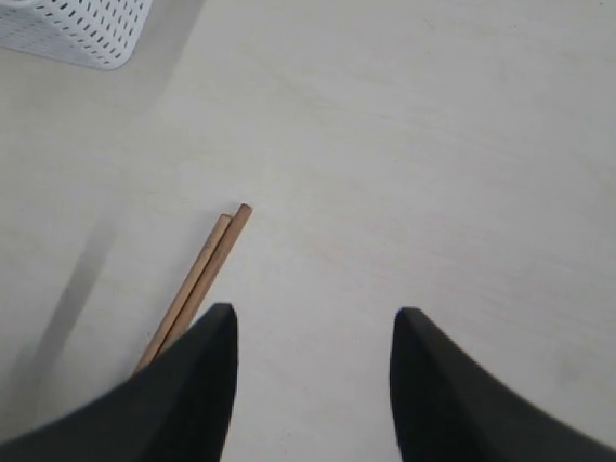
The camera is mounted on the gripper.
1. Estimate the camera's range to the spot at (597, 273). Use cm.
approximately 28 cm
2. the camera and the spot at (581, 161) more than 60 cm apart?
nope
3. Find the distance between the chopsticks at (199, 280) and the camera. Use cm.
approximately 30 cm
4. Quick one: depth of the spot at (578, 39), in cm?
approximately 30 cm
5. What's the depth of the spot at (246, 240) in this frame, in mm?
approximately 307 mm
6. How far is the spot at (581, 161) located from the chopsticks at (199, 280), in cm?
approximately 22 cm
